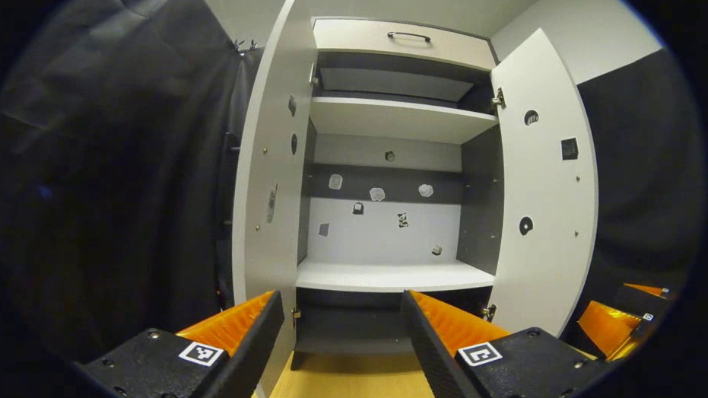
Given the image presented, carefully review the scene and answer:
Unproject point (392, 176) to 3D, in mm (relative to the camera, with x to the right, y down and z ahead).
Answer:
(61, -40, 375)

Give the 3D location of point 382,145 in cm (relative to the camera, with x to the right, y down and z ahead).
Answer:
(4.5, -9.5, 37.4)

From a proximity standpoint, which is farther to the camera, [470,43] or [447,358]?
[470,43]

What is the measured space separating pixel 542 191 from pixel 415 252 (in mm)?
236

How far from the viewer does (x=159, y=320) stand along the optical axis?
265 mm

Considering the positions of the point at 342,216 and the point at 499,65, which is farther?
the point at 342,216

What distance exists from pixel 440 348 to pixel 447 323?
2.4cm

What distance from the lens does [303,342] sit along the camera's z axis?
25.1cm

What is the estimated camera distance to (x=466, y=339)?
0.261ft

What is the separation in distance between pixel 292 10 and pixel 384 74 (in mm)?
195

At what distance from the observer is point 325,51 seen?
0.802 feet

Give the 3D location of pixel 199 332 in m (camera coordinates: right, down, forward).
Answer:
(-0.068, 0.069, 0.077)

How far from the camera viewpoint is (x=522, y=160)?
0.674 feet

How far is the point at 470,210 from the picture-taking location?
0.340 metres

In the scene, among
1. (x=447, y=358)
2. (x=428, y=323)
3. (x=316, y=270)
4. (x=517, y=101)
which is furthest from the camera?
(x=316, y=270)

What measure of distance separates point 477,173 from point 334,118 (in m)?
0.221

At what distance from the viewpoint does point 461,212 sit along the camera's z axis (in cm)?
37.5

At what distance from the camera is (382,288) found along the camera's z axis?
232 mm

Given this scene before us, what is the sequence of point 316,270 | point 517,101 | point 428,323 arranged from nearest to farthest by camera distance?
point 428,323
point 517,101
point 316,270

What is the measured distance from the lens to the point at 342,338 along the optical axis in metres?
0.269

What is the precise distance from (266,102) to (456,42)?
0.867 ft

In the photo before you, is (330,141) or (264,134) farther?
(330,141)

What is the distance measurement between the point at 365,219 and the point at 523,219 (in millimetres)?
231
